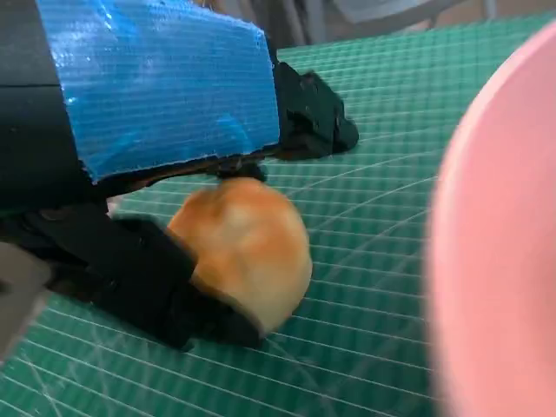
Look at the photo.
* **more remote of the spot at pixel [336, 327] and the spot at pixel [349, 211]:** spot at pixel [349, 211]
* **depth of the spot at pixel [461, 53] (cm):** 24
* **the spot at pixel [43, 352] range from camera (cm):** 18
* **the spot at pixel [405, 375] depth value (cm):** 13
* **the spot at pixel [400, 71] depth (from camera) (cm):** 25
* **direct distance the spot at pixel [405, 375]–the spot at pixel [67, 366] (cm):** 16
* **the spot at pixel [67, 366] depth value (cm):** 17
